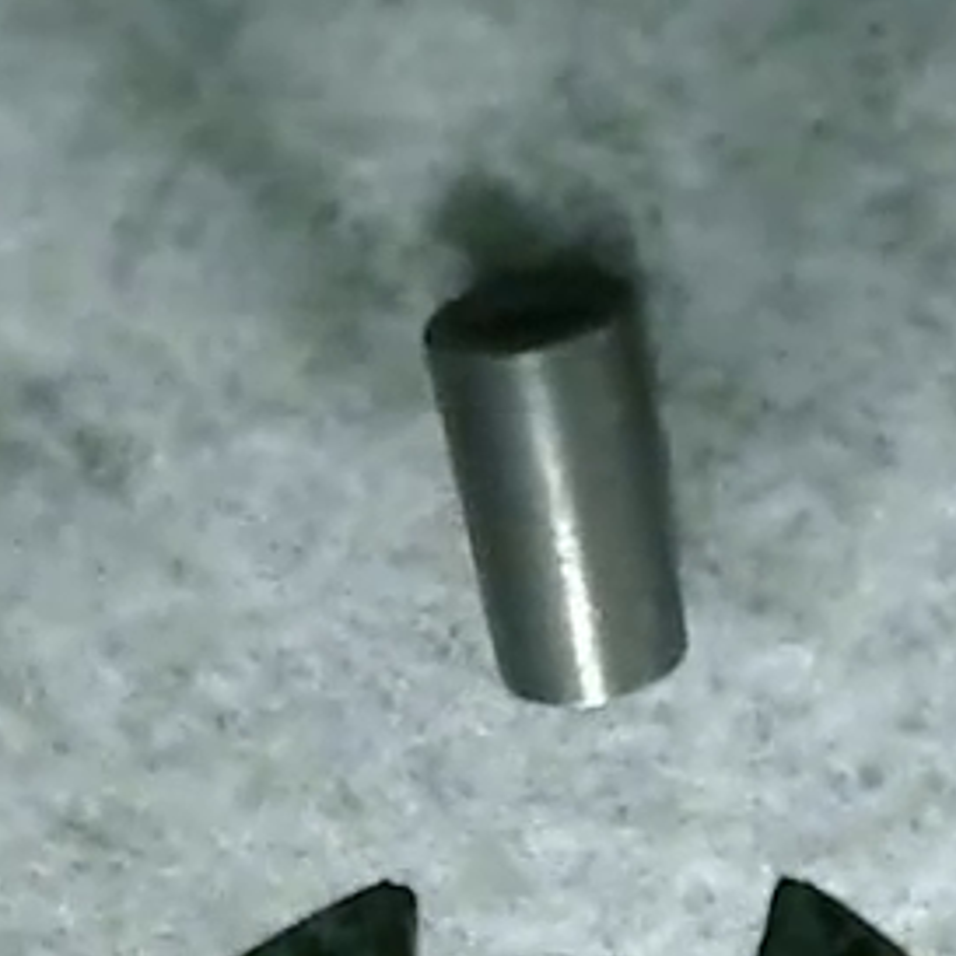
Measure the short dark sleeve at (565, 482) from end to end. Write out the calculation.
Physical span ≈ 3.8 cm
Opposite edges: (520, 269), (612, 697)
Span in the image = √((612 - 520)² + (697 - 269)²) = 438 px
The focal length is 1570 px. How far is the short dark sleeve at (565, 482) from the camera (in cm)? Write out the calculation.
Distance from the camera = focal length · physical span / span in the image = 1570 · 3.8 / 438 = 13.6 cm
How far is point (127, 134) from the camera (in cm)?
13.8
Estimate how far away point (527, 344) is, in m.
0.126
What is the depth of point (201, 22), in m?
0.132
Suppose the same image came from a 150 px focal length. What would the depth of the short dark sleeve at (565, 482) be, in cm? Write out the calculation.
Distance from the camera = focal length · physical span / span in the image = 150 · 3.8 / 438 = 1.3 cm
